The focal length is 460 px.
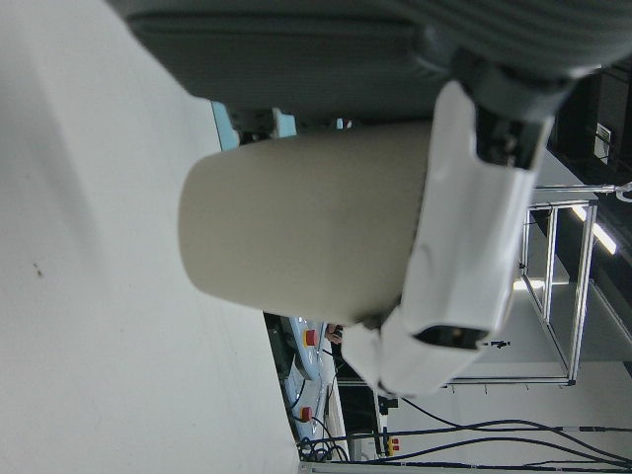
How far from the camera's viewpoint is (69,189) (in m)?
0.301

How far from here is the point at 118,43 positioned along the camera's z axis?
362 millimetres

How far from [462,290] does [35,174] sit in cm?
27.7

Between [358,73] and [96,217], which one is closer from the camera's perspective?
[358,73]

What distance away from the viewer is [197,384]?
0.450m

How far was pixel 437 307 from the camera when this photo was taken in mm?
85

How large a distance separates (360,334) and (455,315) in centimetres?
3.4

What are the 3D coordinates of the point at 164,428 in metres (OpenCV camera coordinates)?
(-0.131, 0.166, 0.391)

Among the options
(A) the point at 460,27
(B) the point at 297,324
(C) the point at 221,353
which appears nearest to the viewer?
(A) the point at 460,27

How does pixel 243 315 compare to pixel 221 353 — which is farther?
pixel 243 315

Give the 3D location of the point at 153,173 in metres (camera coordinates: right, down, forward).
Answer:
(-0.144, -0.054, 0.400)

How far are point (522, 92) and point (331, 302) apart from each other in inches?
2.64

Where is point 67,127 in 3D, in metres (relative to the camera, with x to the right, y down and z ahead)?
(-0.166, -0.071, 0.302)

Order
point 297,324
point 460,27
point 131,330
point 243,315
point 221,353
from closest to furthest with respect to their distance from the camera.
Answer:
point 460,27 → point 131,330 → point 221,353 → point 243,315 → point 297,324

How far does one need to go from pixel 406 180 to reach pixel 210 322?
0.422 metres

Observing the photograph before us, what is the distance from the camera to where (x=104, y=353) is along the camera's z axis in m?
0.323

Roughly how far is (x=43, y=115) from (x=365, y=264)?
10.43 inches

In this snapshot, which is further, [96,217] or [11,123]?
[96,217]

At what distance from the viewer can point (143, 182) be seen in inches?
15.11

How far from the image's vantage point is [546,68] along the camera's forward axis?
62 millimetres

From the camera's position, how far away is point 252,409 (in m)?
0.590

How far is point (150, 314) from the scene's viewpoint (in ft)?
1.251
